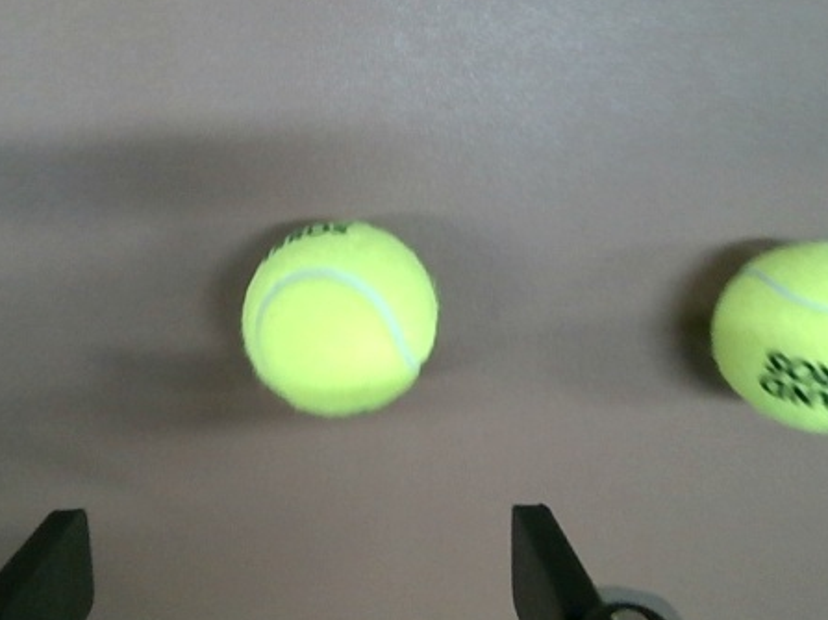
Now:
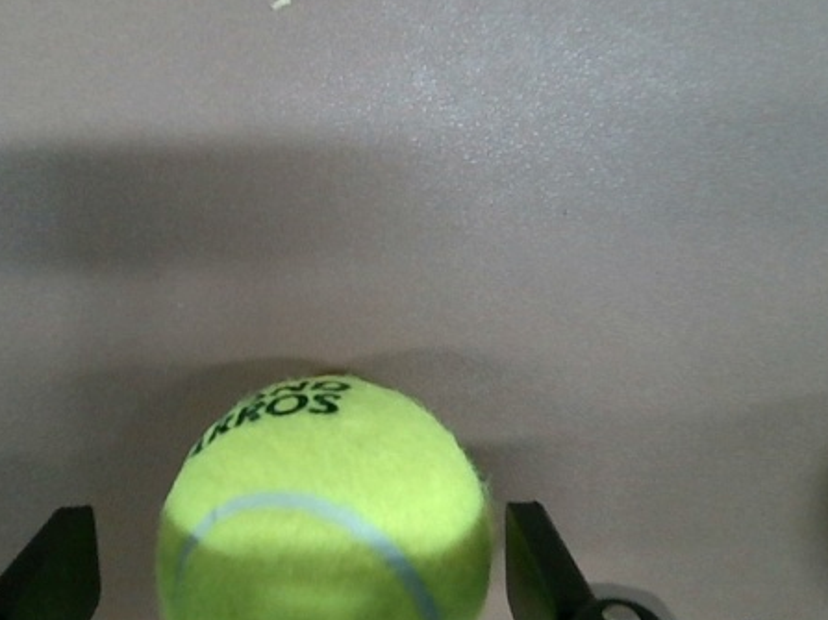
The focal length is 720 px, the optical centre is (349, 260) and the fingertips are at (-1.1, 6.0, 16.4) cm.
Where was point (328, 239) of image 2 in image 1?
[341, 147]
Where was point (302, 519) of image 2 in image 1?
[327, 279]
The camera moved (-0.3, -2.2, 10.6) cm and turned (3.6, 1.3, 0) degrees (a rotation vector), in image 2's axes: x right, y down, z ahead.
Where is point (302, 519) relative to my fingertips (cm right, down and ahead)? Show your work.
In image 1: (327, 279)
Lens distortion: small
Without the rotation = (327, 279) rotated by (-3.6, -1.3, 0) degrees = (311, 324)
Shift in y = 324 - 519 = -195 px
Pixels from centre = 324 - 260 = 64 px
Depth = (focal length * move down - pixels from centre * move ahead) / shift = (720 * (-2.2) - 64 * 10.6) / (-195) = (-1584 - 678.4) / (-195) = -2262.4 / (-195) = 11.6 cm
Right of the camera = (x - centre x) * depth / focal length = (302 - 349) * 11.6 / 720 = -0.8 cm
Down from the camera = (y - centre y) * depth / focal length = (519 - 260) * 11.6 / 720 = 4.2 cm
Offset = (right, down, depth) - fingertips = (-0.8, 4.2, 11.6) - (-1.1, 6.0, 16.4) = (0.3, -1.8, -4.8) cm
Would closing now pinch that exact spot? no
